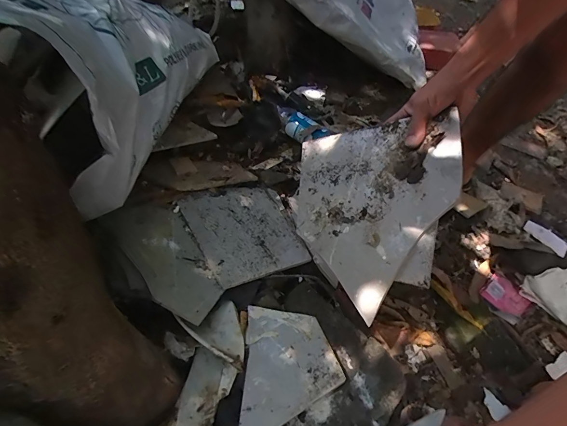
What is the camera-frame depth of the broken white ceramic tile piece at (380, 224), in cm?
54.4
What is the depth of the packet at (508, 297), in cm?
72.8
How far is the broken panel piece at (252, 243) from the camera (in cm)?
73.1
